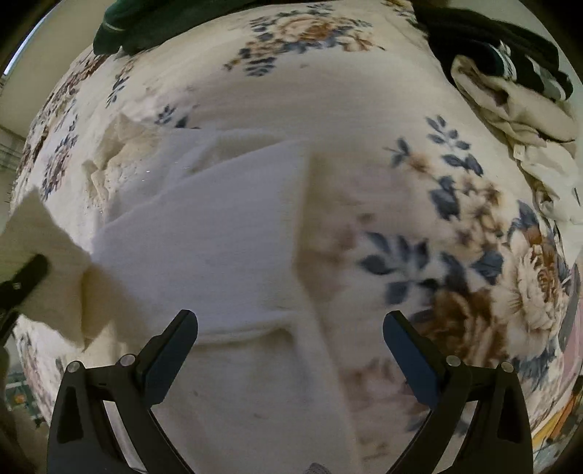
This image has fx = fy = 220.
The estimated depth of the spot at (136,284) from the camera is 23.4 cm.
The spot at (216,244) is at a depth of 22.5 cm.
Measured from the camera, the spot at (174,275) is 22.9 cm away.
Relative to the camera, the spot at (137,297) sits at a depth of 23.0 cm.
